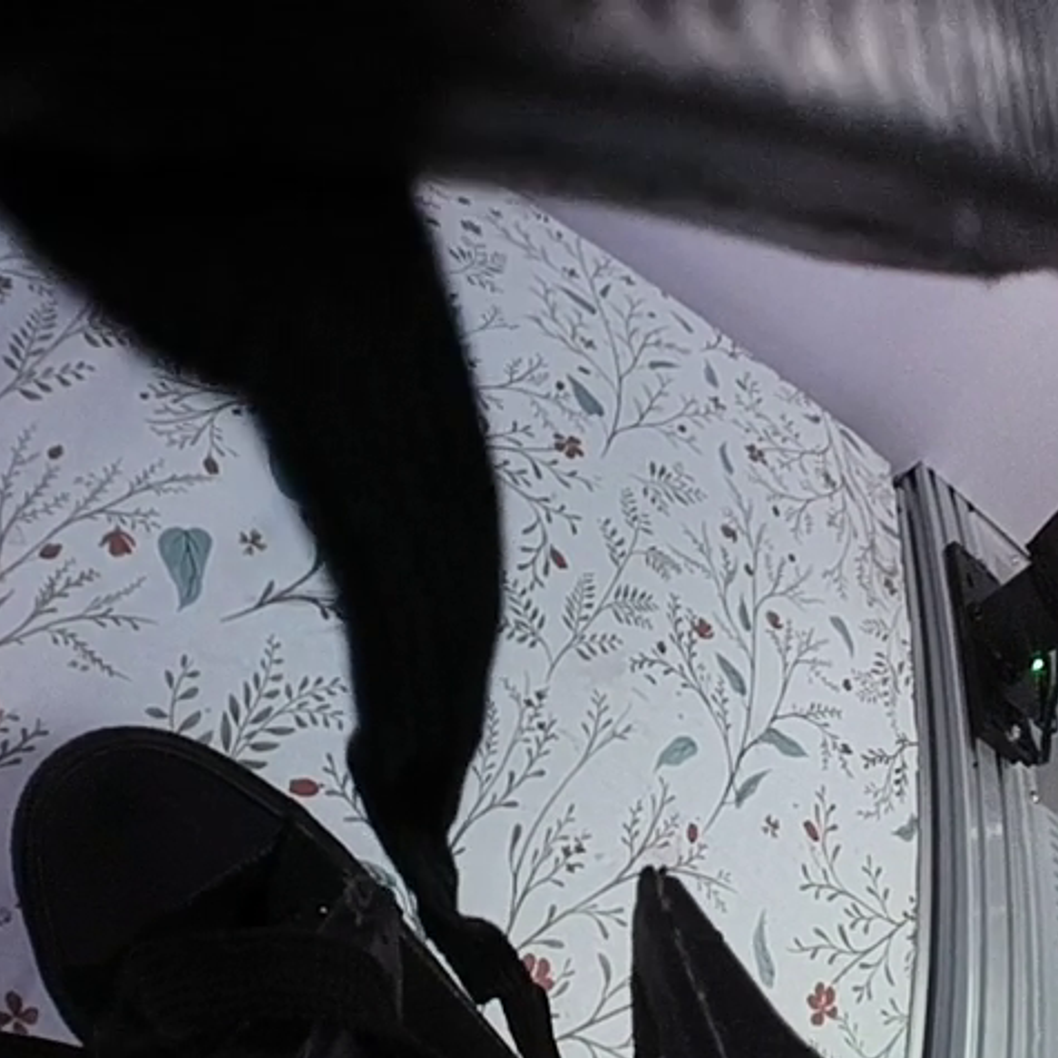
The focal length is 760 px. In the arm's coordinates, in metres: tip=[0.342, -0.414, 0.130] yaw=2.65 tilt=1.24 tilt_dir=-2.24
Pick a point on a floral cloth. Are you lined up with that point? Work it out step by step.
Floral cloth: at (59, 546)
Spot straight below the gripper: (305, 993)
Gap right in the picture ≈ -0.107 m
Gap up in the picture ≈ 0.121 m
Picture right, in the arm's axes = (cos(yaw), sin(yaw)) = (cos(2.65), sin(2.65)) = (-0.882, 0.472)
Picture up, in the arm's axes = (-sin(yaw), cos(yaw)) = (-0.472, -0.882)
Move = gap right * picture right + gap up * picture up = -0.107 * (-0.882, 0.472) + 0.121 * (-0.472, -0.882) = (0.037, -0.157) m
New position = tip + move = (0.342, -0.414) + (0.037, -0.157) = (0.379, -0.571) m
Length of the move = sqrt(0.037^2 + (-0.157)^2) = 0.161 m
Lined up (within 0.02 m)? 0.161 >= 0.02, so no
